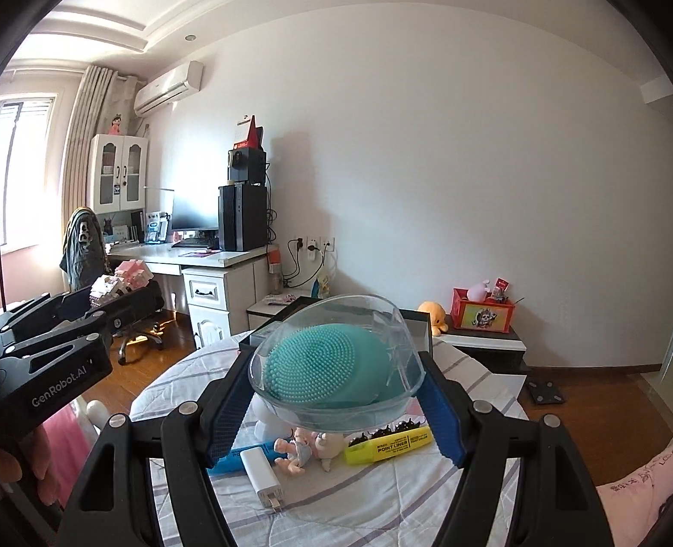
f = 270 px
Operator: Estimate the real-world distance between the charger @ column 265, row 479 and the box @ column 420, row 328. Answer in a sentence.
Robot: From the charger @ column 265, row 479 to the box @ column 420, row 328 it is 41.2 centimeters.
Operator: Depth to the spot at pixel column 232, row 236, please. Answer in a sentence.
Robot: The spot at pixel column 232, row 236 is at a depth of 134.3 centimeters.
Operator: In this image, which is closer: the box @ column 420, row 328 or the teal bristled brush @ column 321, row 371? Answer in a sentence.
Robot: Between the teal bristled brush @ column 321, row 371 and the box @ column 420, row 328, the nearer to the camera turns out to be the teal bristled brush.
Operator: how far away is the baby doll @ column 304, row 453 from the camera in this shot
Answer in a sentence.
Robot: The camera sees the baby doll @ column 304, row 453 at a depth of 21.3 centimeters.
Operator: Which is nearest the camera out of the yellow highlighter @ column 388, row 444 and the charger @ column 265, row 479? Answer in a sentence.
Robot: Comparing how far the yellow highlighter @ column 388, row 444 and the charger @ column 265, row 479 are from the camera, the nearer is the charger.
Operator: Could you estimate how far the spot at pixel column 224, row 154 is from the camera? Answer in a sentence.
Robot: As far as I can tell, the spot at pixel column 224, row 154 is 162.8 centimeters from the camera.
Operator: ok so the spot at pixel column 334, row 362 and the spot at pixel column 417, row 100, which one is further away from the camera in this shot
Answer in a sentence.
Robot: Of the pair the spot at pixel column 334, row 362 and the spot at pixel column 417, row 100, the one farther out is the spot at pixel column 417, row 100.
